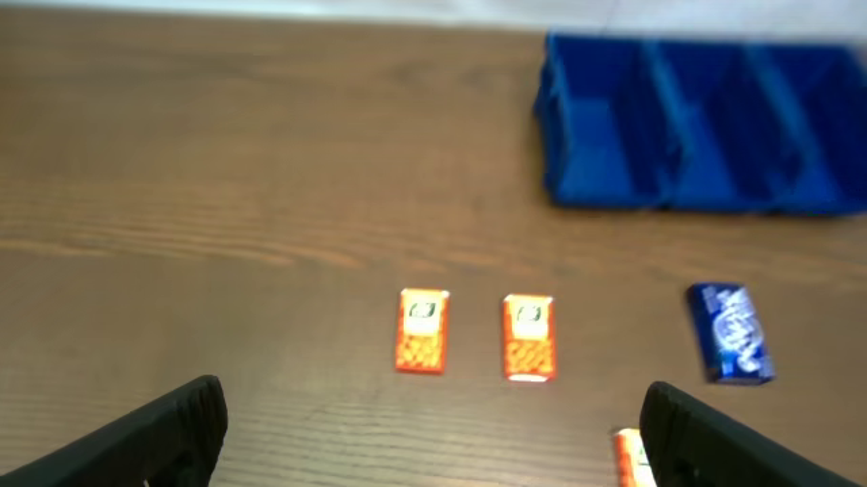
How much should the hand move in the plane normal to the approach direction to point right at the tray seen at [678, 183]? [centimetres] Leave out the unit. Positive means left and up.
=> (-19.6, -4.5)
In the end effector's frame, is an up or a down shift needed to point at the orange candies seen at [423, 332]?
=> down
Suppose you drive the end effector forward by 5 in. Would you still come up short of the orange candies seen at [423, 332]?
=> yes
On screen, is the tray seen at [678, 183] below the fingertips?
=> no
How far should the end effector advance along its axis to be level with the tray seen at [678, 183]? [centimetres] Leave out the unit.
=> 29.7
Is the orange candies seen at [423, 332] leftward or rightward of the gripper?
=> left
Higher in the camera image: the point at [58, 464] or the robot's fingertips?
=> the robot's fingertips
